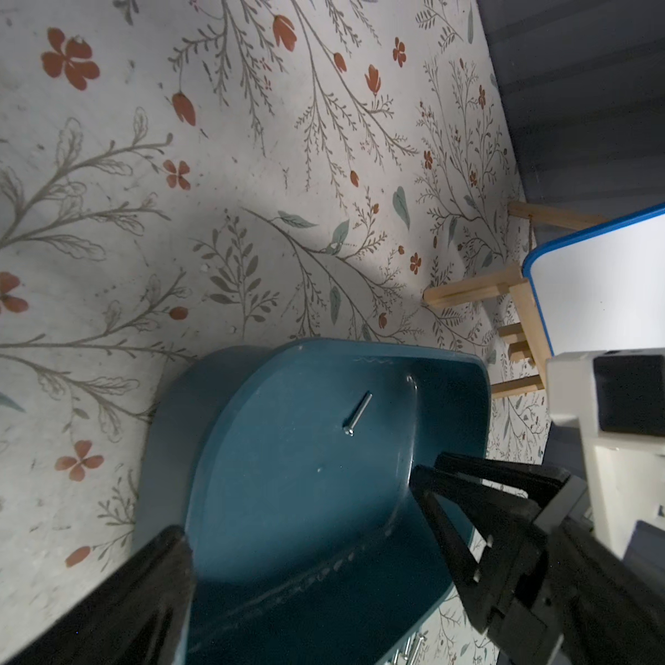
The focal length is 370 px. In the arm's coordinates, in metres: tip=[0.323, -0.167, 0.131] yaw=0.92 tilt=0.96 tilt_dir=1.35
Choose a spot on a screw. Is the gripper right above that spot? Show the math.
Screw: at (354, 419)
Where the gripper would land: (160, 434)
Offset right in the image ≈ 0.128 m
Offset up in the image ≈ -0.027 m (as if seen from straight overhead; perspective puts the point's pixel above the landing spot)
Image right, in the arm's axes = (cos(yaw), sin(yaw)) = (cos(0.92), sin(0.92)) = (0.606, 0.796)
Image up, in the arm's axes = (-sin(yaw), cos(yaw)) = (-0.796, 0.606)
Move = offset right · image right + offset up · image up = 0.128 · (0.606, 0.796) + (-0.027) · (-0.796, 0.606) = (0.099, 0.086) m
Target = tip + move = (0.323, -0.167) + (0.099, 0.086) = (0.422, -0.081) m
Length of the move = √(0.099² + 0.086²) = 0.131 m
Lined up (within 0.02 m)? 0.131 ≥ 0.02, so no
